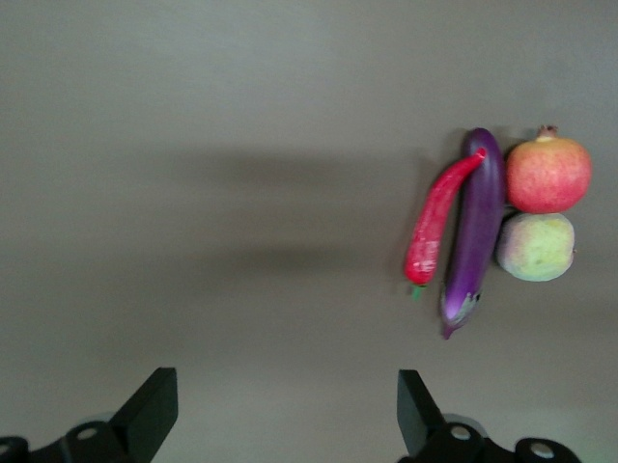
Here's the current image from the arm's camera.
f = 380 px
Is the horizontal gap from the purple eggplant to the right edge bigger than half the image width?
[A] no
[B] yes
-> A
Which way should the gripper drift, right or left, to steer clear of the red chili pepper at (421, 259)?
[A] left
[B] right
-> A
